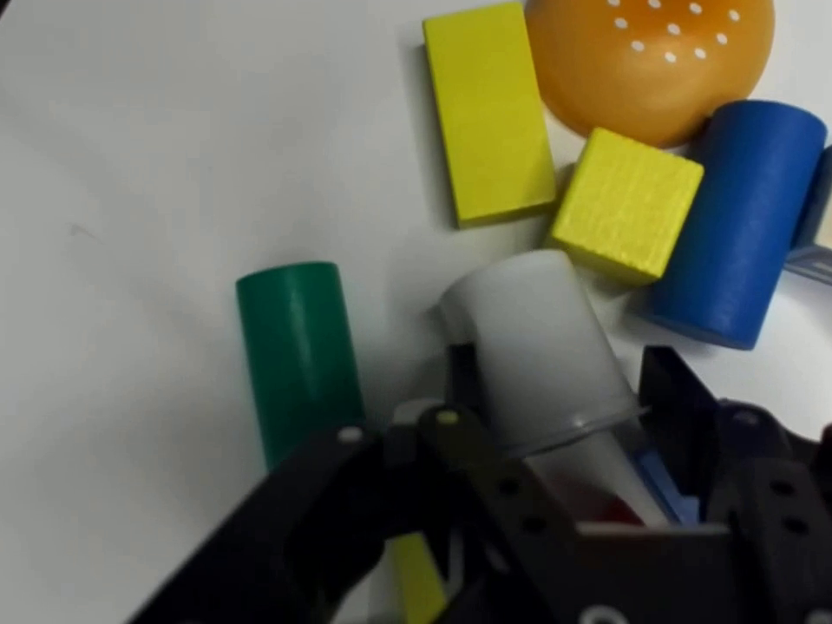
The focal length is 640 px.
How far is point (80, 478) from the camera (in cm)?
19.4
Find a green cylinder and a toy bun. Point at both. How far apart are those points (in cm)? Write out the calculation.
Green cylinder: at (297, 356), depth ~ 16.2 cm
Toy bun: at (652, 61), depth ~ 17.9 cm
Offset across the image ~ 12.6 cm
Depth offset = 17.9 - 16.2 = 1.7 cm
Distance = sqrt(offset across the image**2 + depth offset**2) = sqrt(12.6**2 + 1.7**2) = 12.7 cm
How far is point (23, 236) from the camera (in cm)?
19.7
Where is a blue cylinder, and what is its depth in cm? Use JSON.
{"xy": [735, 226], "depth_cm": 16.8}
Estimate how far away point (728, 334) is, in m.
0.17
